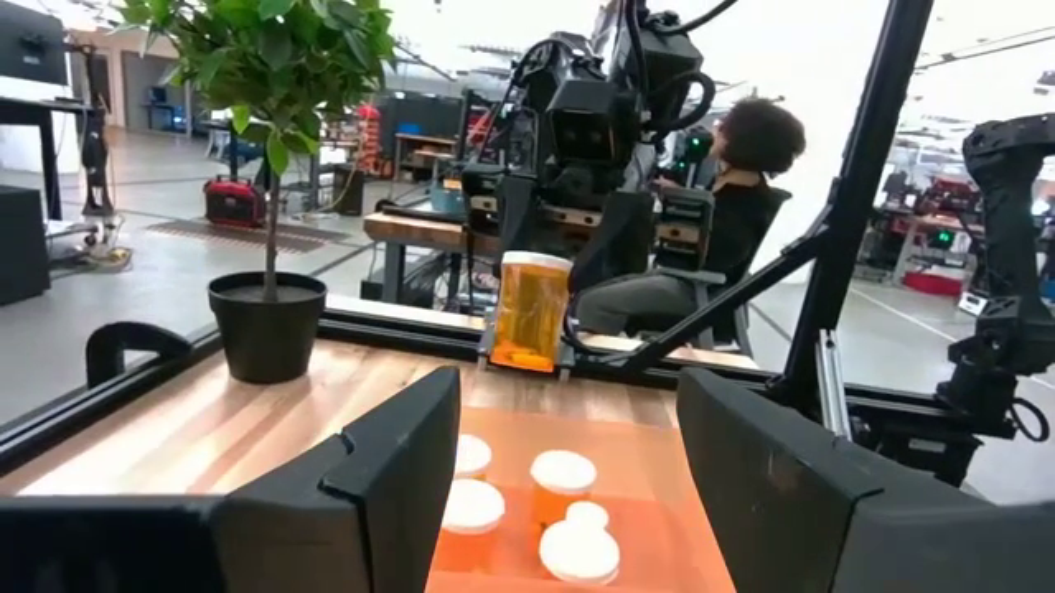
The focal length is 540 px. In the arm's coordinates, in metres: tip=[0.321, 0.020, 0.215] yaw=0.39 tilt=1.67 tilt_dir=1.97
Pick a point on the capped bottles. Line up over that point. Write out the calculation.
Capped bottles: pixel (562, 478)
Where the gripper would land: below the picture
Gap right in the picture ≈ 0.033 m
Gap up in the picture ≈ 0.232 m
Picture right, in the arm's axes = (cos(yaw), sin(yaw)) = (cos(0.39), sin(0.39)) = (0.925, 0.380)
Picture up, in the arm's axes = (-sin(yaw), cos(yaw)) = (-0.380, 0.925)
Move = gap right × picture right + gap up × picture up = 0.033 × (0.925, 0.380) + 0.232 × (-0.380, 0.925) = (-0.058, 0.227) m
Target = tip + move = (0.321, 0.020) + (-0.058, 0.227) = (0.263, 0.247) m
Length of the move = √((-0.058)² + 0.227²) = 0.234 m
Already lined up (within 0.02 m)? 0.234 ≥ 0.02, so no
